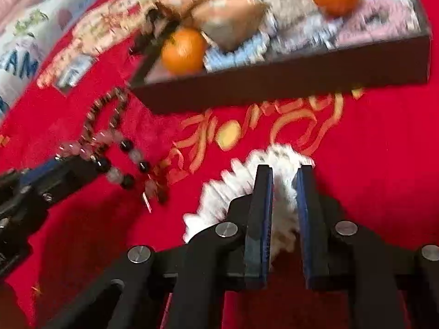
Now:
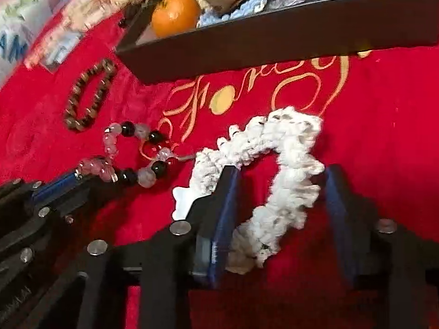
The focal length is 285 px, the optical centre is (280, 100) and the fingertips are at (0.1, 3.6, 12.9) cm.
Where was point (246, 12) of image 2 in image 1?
[250, 52]
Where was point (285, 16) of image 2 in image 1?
[285, 65]
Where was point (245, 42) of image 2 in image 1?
[249, 84]
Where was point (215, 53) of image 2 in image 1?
[221, 91]
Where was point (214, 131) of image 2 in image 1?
[219, 164]
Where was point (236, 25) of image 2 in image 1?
[240, 70]
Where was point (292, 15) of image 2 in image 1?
[291, 65]
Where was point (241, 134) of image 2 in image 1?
[245, 170]
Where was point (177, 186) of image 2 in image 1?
[186, 213]
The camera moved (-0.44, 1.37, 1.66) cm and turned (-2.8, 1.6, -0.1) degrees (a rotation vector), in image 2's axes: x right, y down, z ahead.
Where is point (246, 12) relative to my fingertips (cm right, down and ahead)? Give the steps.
In image 1: (250, 52)
Lens distortion: too large to triangulate
Depth ~ 17.9 cm
Right of the camera ~ -2.2 cm
Down from the camera ~ -5.8 cm
From the fingertips = (right, down, depth) - fingertips = (-2.2, -5.8, 17.9) - (0.1, 3.6, 12.9) = (-2.3, -9.4, 5.0) cm
Would closing now pinch that exact spot? no
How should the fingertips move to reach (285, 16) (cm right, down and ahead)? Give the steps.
In image 1: (285, 65)
Lens distortion: small
Without the rotation = (285, 65) rotated by (2.8, -1.6, 0.1) degrees = (277, 51)
Shift in y = 51 - 16 = 35 px
Pixels from centre = 51 - 100 = -49 px
Depth = (focal length * move down - pixels from centre * move ahead) / shift = (285 * 1.37 - (-49) * 1.66) / 35 = (390.45 - (-81.34)) / 35 = 471.79 / 35 = 13.5 cm
Right of the camera = (x - centre x) * depth / focal length = (285 - 280) * 13.5 / 285 = 0.2 cm
Down from the camera = (y - centre y) * depth / focal length = (16 - 100) * 13.5 / 285 = -4.0 cm
From the fingertips = (right, down, depth) - fingertips = (0.2, -4.0, 13.5) - (0.1, 3.6, 12.9) = (0.1, -7.6, 0.6) cm
Would closing now pinch that exact spot? no
